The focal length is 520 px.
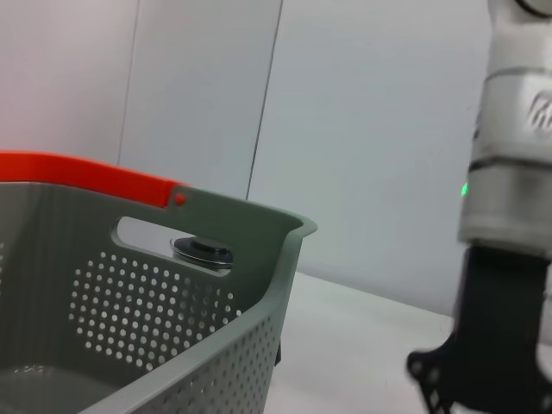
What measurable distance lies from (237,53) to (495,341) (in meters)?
0.691

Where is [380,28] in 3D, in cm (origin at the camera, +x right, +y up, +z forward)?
(17.4, 28.9, 83.7)

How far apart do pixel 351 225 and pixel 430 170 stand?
0.514 feet

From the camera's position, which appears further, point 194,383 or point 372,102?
point 372,102

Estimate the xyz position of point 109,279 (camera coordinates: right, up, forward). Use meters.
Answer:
(-0.133, -0.057, 0.439)

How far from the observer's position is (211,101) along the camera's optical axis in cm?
90.4

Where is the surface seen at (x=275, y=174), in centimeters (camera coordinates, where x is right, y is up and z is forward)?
(0.9, 6.3, 92.2)

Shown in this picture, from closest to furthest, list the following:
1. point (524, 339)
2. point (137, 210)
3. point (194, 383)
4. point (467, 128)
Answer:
1. point (194, 383)
2. point (524, 339)
3. point (137, 210)
4. point (467, 128)

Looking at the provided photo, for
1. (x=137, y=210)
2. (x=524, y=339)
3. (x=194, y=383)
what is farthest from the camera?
(x=137, y=210)

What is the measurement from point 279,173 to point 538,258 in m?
0.643

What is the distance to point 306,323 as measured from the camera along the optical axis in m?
0.689

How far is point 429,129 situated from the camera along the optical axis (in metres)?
0.834

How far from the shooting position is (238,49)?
2.865 ft

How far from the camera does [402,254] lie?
2.857 feet

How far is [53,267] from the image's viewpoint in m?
0.442

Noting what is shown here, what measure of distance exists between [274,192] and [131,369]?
1.735 ft

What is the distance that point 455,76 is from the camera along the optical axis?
814mm

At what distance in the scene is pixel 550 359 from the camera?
0.731 meters

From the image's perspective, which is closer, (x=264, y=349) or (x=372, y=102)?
(x=264, y=349)

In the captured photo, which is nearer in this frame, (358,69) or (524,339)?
(524,339)

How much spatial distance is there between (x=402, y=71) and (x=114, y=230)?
1.882 ft

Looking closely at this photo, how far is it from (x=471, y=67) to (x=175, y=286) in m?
0.608

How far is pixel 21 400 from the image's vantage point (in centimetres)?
41.3
